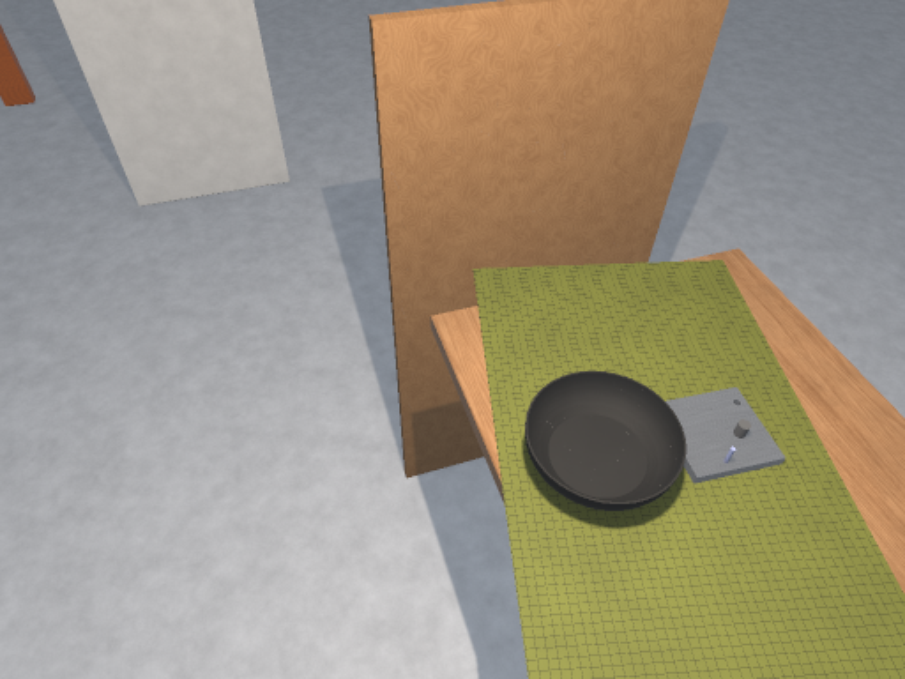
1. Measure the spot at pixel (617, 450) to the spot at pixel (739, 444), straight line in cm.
14.3 centimetres.
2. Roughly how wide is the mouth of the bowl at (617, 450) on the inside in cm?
17.3 centimetres.
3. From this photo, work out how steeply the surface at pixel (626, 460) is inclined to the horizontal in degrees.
0°.
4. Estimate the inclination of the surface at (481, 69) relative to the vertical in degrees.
0°.
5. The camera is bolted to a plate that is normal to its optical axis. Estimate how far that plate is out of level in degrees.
43°.
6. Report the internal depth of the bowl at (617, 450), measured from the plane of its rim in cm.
4.5 centimetres.
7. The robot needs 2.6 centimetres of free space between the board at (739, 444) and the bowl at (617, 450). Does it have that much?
No.
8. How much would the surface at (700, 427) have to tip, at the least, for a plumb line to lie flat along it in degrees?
90°.
